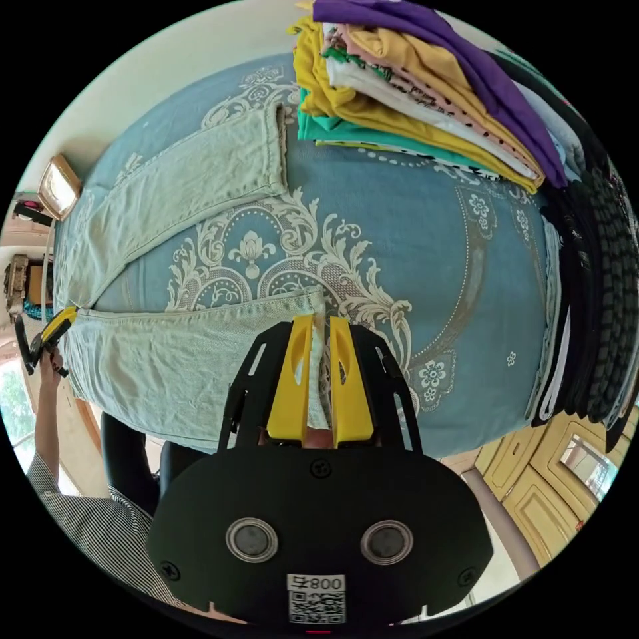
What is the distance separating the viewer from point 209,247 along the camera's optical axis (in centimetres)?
19.5

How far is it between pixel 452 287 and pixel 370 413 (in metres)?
0.194

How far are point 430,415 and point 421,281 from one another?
0.168 m

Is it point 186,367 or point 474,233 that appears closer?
point 474,233

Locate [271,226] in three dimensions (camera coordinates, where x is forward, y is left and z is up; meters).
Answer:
(0.187, 0.057, 0.110)

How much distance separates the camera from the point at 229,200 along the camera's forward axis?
0.176 metres

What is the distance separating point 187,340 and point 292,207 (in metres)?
0.213

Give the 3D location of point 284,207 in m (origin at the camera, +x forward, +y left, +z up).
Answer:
(0.183, 0.042, 0.133)

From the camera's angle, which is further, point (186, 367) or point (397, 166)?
point (186, 367)

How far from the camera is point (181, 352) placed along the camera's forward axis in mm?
213

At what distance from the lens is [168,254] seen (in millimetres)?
200

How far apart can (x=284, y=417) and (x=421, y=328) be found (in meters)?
0.182

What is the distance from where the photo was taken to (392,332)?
0.194 m

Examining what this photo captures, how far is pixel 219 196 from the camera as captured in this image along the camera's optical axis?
177 mm

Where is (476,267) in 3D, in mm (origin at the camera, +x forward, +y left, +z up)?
(176, -192, 72)

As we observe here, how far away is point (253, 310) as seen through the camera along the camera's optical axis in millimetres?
199

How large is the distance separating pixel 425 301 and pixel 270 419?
0.632 ft

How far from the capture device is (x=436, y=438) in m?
0.202

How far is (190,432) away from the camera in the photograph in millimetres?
214

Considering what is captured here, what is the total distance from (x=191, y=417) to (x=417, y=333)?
0.328 m
